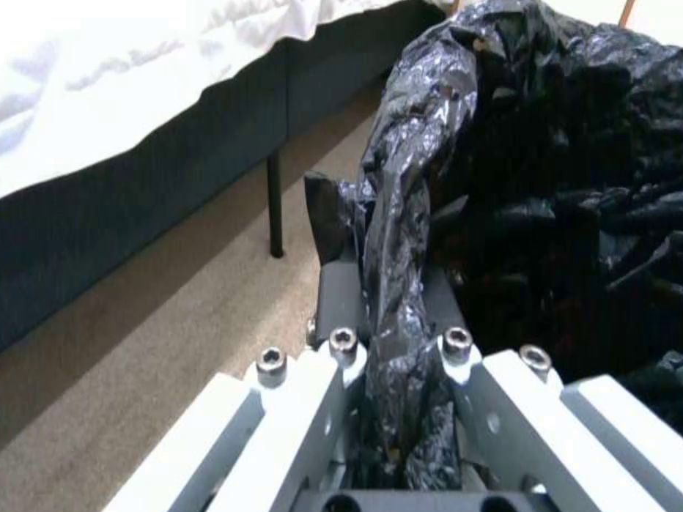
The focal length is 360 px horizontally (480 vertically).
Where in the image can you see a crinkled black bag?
(549, 178)

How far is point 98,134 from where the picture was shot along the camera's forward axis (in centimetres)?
25.8

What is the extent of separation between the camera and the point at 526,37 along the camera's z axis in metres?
0.144

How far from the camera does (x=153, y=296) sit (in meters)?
0.597

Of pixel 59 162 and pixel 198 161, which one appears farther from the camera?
pixel 198 161

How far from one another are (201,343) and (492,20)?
20.62 inches

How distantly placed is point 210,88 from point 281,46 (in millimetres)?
137

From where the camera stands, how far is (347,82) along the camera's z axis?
727 mm

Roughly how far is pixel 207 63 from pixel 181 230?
17.13 inches

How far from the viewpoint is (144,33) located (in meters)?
0.264

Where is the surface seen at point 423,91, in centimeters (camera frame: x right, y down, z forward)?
(2.9, -4.3, 12.6)

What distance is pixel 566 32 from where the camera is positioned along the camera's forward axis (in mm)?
158

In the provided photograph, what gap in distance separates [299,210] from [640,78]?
27.35 inches

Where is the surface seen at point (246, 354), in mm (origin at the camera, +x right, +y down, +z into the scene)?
(-147, 115, 553)

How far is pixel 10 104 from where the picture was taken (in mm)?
215

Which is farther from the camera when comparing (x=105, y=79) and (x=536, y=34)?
(x=105, y=79)

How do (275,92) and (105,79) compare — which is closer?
(105,79)

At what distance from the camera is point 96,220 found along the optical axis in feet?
1.083
